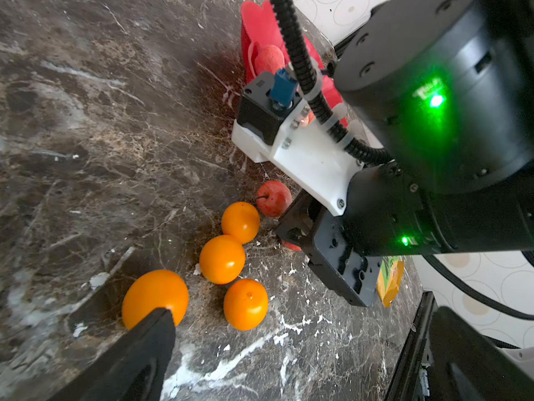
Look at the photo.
[INFO] the orange fruit located at column 159, row 288 horizontal side vs hand: left
[INFO] fingertip approach offset of the orange fruit located at column 159, row 288: 4.0 centimeters
